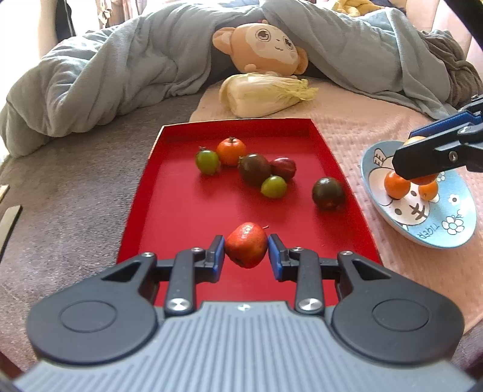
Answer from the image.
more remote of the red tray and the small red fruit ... red tray
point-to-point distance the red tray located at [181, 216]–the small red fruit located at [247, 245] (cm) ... 13.3
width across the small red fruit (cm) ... 3.1
